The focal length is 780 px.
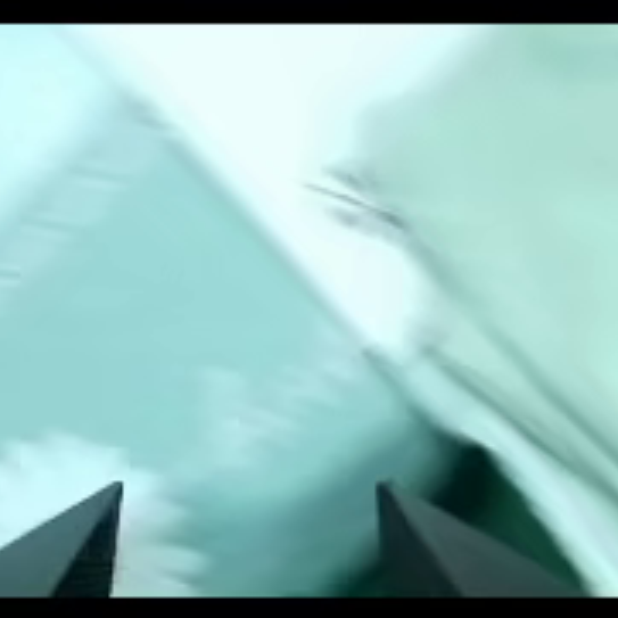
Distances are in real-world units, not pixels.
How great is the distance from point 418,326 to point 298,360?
0.201ft

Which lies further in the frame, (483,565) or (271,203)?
(271,203)

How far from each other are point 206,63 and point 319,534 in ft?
0.774

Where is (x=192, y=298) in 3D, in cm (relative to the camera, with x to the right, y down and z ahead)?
(-5.6, -0.5, 37.6)

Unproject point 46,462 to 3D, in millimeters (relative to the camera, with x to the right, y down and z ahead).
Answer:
(-129, 75, 372)

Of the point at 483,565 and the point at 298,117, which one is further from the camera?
the point at 298,117

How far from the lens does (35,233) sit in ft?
1.205

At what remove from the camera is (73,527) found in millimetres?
157

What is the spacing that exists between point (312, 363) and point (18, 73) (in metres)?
0.195

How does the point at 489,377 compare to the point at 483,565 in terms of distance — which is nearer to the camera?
the point at 483,565

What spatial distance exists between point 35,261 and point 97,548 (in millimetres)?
234

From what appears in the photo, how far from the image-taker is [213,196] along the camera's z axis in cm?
37.7

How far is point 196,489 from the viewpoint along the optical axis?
37.9 cm

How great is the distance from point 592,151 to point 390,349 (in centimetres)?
13.7

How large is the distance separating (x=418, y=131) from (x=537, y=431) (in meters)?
0.160

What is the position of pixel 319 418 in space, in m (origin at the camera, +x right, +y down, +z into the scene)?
(0.005, 0.054, 0.384)

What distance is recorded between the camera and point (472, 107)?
39.3 centimetres

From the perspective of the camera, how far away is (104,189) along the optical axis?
0.370 meters

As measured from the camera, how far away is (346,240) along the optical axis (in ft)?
1.266

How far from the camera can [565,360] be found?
40.0 centimetres

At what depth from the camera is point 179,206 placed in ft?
1.228
